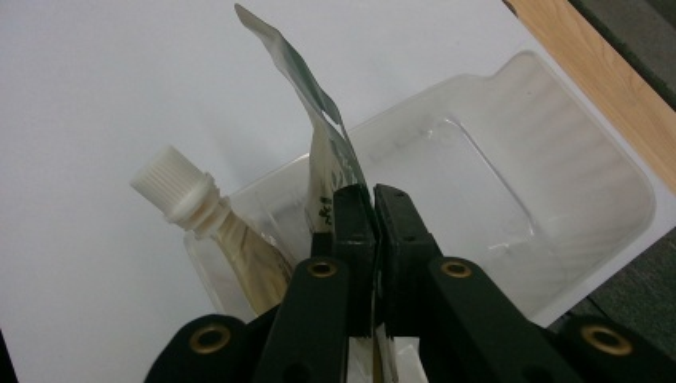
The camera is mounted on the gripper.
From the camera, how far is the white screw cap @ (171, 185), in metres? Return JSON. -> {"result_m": 0.099}
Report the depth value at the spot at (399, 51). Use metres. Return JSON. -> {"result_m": 0.319}
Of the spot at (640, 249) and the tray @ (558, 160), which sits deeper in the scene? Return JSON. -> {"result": "spot at (640, 249)"}
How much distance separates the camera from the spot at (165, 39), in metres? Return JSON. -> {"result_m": 0.308}
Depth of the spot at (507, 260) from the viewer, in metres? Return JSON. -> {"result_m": 0.266}
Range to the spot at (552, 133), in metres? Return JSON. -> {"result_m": 0.232}
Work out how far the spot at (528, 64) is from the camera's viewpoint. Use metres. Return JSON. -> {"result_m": 0.221}
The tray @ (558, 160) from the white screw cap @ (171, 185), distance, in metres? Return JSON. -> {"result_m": 0.245}
